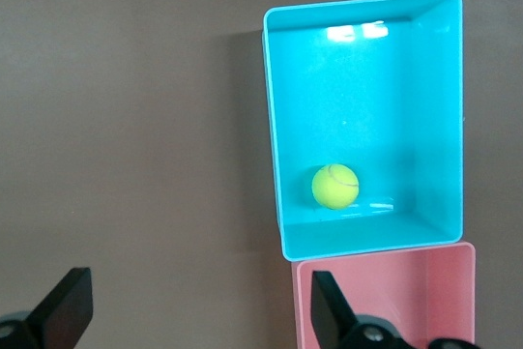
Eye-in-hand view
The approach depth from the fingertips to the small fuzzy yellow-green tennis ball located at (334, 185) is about 36.5 cm.
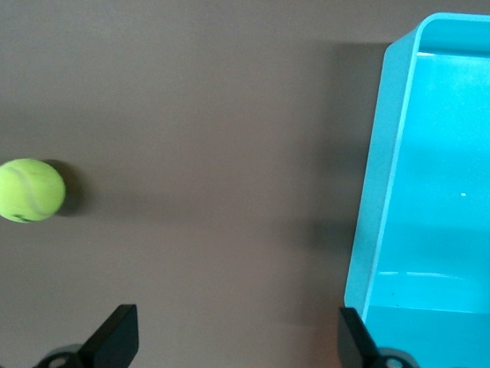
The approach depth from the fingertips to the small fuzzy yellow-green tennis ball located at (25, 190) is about 17.3 cm.
